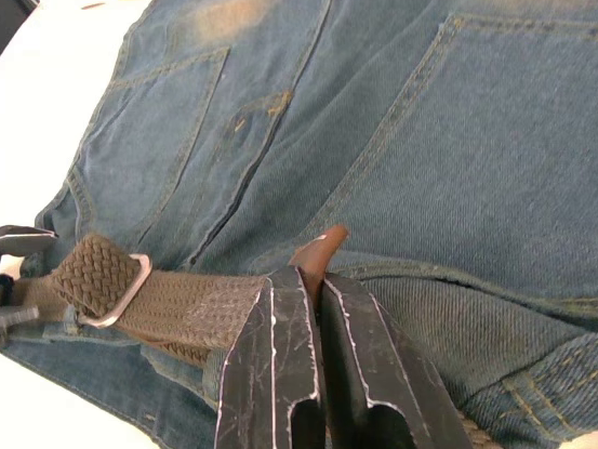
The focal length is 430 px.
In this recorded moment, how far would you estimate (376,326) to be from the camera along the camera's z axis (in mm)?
72

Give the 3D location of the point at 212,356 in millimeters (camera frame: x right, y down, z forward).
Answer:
(-35, 54, 170)

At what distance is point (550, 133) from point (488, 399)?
11.7 cm

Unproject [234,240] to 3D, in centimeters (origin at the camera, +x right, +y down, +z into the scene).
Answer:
(-3.6, 0.9, 23.5)

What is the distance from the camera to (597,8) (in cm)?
20.2

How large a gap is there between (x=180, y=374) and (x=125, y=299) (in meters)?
0.047

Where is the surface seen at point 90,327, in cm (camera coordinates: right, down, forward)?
(-11.8, 5.8, 23.4)

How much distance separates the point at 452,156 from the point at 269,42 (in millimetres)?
176

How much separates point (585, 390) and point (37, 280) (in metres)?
0.297

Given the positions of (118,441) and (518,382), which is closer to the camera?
(518,382)

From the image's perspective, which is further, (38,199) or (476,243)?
(38,199)

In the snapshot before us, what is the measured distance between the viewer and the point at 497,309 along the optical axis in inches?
5.99

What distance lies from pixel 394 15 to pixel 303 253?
0.217 meters

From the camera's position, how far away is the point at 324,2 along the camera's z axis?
297mm

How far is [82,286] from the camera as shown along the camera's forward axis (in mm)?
205

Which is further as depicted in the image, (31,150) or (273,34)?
(31,150)

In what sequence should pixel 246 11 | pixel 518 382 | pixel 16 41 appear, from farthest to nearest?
pixel 16 41, pixel 246 11, pixel 518 382

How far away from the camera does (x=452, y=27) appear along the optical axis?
23.8 centimetres

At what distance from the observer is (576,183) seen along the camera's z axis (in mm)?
171

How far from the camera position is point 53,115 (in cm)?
45.7

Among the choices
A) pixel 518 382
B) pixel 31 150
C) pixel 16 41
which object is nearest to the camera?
pixel 518 382

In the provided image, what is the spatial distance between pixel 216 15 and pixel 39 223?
0.239 m

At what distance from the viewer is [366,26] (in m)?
0.268
